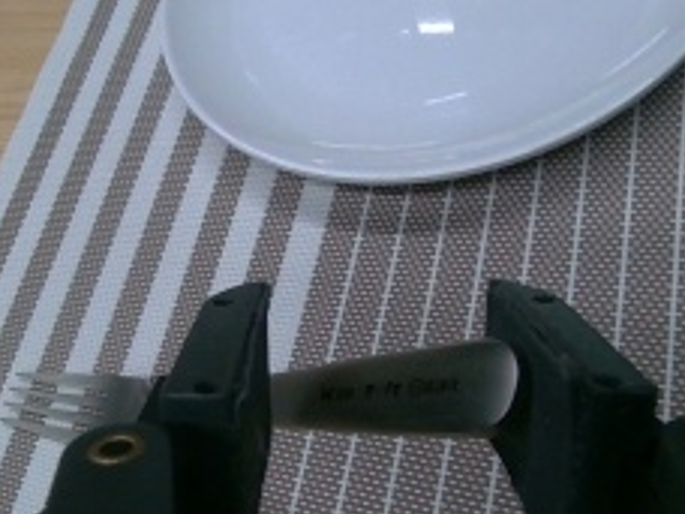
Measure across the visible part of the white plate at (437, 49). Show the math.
Physical size ≈ 16.7 cm
Edge pixels: (166, 55), (683, 55)
Size in the image = 683 - 166 = 517 px
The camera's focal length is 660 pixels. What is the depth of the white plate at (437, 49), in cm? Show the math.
Distance from the camera = focal length · physical size / size in the image = 660 · 16.7 / 517 = 21.3 cm
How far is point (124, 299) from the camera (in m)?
0.223
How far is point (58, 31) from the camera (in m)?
0.292
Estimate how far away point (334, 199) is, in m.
0.213
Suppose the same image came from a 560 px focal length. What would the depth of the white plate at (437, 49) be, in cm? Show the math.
Distance from the camera = focal length · physical size / size in the image = 560 · 16.7 / 517 = 18.1 cm
